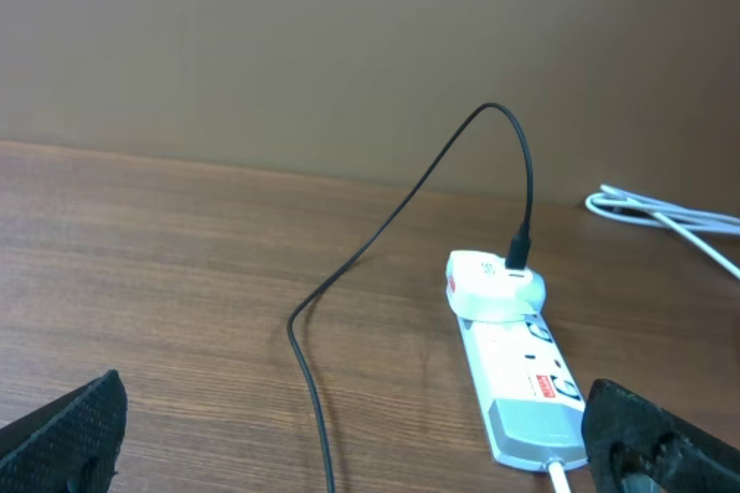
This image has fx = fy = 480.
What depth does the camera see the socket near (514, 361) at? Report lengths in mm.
321 mm
